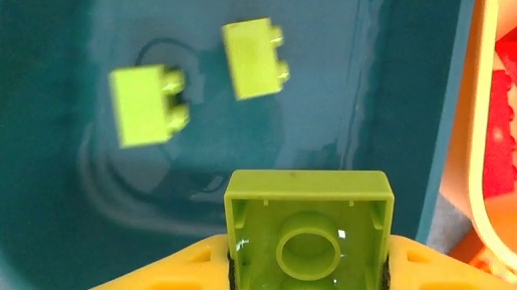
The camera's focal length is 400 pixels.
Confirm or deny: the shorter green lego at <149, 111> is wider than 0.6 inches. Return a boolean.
true

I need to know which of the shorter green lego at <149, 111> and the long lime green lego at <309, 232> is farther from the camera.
shorter green lego

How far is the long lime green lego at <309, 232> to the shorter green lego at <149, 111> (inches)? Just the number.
4.3

